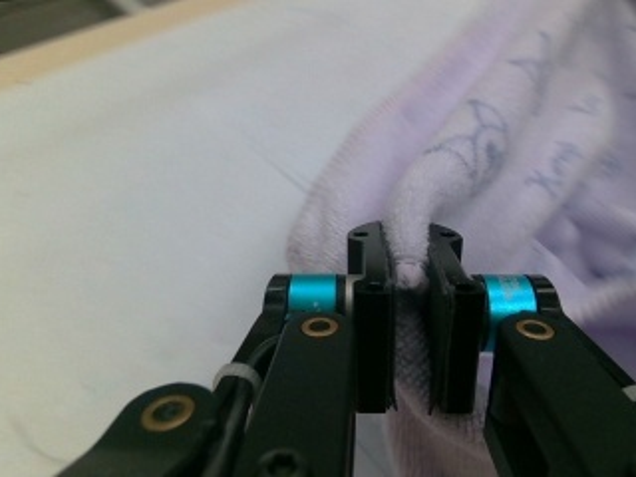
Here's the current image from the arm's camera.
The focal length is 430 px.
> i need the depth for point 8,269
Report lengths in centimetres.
19.6
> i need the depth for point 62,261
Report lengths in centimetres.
19.8
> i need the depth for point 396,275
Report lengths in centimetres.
9.4
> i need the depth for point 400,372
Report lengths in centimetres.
9.1
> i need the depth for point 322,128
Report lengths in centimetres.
25.1
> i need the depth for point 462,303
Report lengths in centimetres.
7.7
